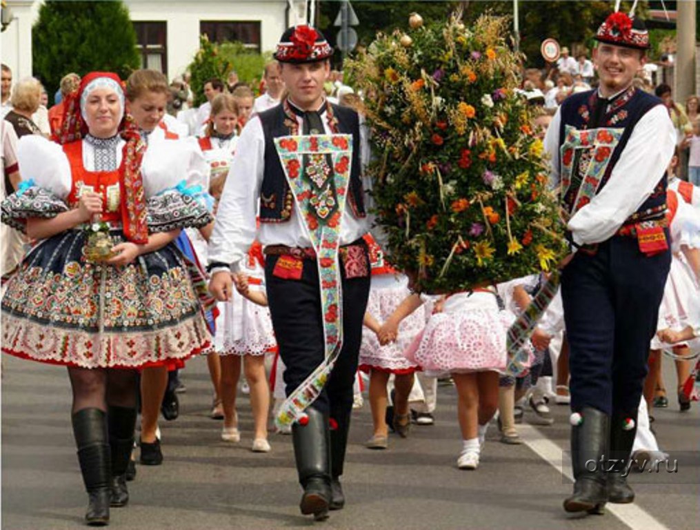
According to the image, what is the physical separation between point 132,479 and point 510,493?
1938 millimetres

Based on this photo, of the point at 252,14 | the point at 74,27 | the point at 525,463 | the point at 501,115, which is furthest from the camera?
the point at 252,14

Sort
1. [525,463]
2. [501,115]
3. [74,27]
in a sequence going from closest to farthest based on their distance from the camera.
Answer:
[501,115]
[525,463]
[74,27]

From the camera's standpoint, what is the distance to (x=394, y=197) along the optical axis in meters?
7.97

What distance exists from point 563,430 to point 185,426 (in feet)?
7.57

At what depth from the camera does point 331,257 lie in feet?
26.4

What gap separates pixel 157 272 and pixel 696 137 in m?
16.6

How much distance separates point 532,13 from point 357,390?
4836 centimetres

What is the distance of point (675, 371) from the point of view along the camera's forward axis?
13312 millimetres

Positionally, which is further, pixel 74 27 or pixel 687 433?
pixel 74 27

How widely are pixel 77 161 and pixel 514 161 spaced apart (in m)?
2.01

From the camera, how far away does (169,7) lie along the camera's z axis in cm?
6444

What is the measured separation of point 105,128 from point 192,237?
3.28 m

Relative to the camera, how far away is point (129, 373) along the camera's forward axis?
8523 millimetres

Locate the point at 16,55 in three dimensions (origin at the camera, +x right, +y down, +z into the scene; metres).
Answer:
(-8.93, -5.61, 48.09)

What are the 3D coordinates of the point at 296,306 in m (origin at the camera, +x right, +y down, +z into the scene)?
(-0.24, 0.19, 8.05)

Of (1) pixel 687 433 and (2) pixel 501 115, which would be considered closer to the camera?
(2) pixel 501 115

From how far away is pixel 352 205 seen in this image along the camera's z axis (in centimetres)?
816

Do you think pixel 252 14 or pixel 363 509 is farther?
pixel 252 14

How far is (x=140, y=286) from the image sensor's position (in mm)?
8219

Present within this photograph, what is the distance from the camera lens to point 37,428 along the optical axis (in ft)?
36.2

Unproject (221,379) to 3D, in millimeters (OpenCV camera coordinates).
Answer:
(-755, 672, 10555)

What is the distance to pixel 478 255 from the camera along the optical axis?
308 inches
